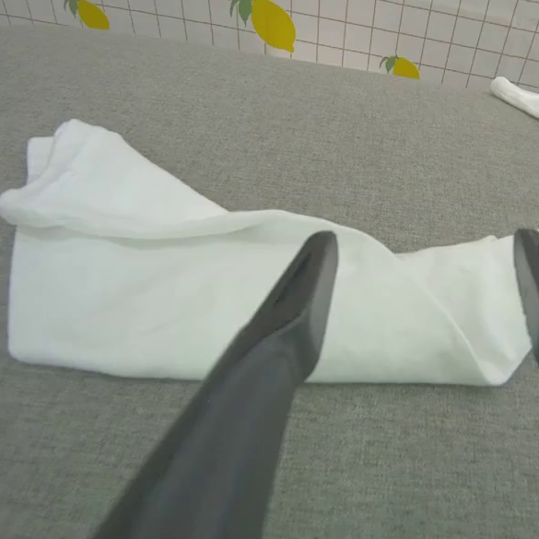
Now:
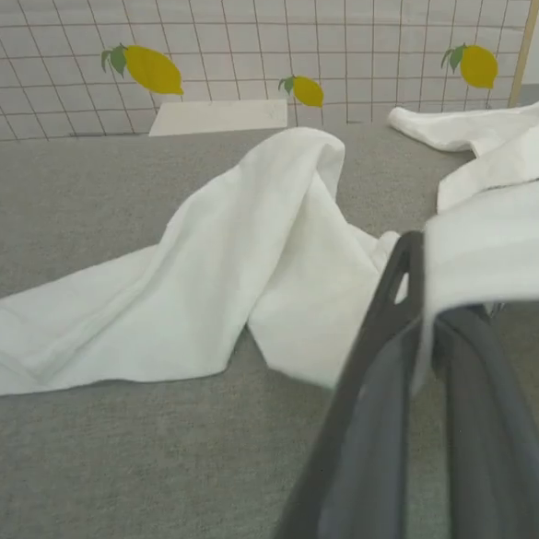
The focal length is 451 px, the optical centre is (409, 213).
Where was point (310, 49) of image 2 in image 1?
[418, 33]
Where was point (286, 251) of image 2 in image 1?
moved
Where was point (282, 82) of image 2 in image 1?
[384, 60]
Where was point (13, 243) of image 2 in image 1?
[140, 96]
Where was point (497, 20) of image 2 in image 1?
out of view
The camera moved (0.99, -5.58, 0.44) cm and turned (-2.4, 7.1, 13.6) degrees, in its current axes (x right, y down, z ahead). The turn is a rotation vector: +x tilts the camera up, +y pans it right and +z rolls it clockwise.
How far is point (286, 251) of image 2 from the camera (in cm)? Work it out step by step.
In image 1: it moved, so can't triangulate
Depth by eye ≈ 22.2 cm
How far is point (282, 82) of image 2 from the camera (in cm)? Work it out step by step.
In image 1: (384, 60)
Lens distortion: small
Without the rotation = (384, 60) rotated by (2.4, -7.1, -13.6) degrees = (288, 53)
Parallax in y = 53 - 82 = -29 px
Pixels from centre = 53 - 213 = -160 px
Depth = (focal length × move down - pixels from centre × move ahead) / parallax = (451 × (-5.58) - (-160) × 0.44) / (-29) = (-2516.58 - (-70.4)) / (-29) = -2446.18 / (-29) = 84.4 cm
